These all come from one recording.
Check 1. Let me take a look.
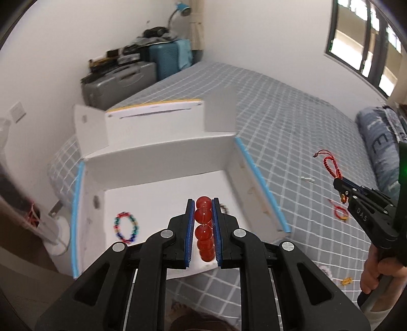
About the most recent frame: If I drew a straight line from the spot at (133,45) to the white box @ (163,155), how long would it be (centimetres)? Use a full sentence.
Measured point to point, the spot at (133,45) and the white box @ (163,155) are 98.1 centimetres apart.

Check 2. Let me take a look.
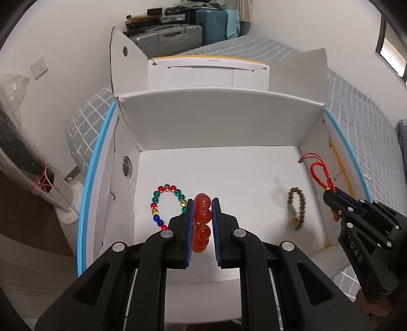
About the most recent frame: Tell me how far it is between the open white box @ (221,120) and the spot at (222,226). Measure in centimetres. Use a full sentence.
The open white box @ (221,120) and the spot at (222,226) are 18.1 centimetres apart.

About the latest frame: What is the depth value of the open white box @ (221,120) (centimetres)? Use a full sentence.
The depth of the open white box @ (221,120) is 22.8 centimetres.

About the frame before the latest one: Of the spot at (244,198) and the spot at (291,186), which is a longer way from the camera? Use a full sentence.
Comparing the spot at (291,186) and the spot at (244,198), the more distant object is the spot at (291,186).

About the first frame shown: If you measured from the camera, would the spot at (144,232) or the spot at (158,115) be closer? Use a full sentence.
Out of the spot at (144,232) and the spot at (158,115), closest to the camera is the spot at (144,232).

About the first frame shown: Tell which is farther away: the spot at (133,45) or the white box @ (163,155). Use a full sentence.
Checking the spot at (133,45) against the white box @ (163,155), the farther from the camera turns out to be the spot at (133,45).

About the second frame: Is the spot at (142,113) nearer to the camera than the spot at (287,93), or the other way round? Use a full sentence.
Between the spot at (287,93) and the spot at (142,113), the lens is nearest to the spot at (142,113).

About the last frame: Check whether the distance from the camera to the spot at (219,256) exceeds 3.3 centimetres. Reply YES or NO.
YES.

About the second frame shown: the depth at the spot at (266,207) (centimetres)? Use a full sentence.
The spot at (266,207) sits 22.9 centimetres from the camera.

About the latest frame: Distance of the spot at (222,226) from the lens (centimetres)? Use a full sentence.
The spot at (222,226) lies at roughly 8.0 centimetres from the camera.

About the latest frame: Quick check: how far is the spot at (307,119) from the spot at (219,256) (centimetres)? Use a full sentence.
The direct distance between the spot at (307,119) and the spot at (219,256) works out to 27.4 centimetres.

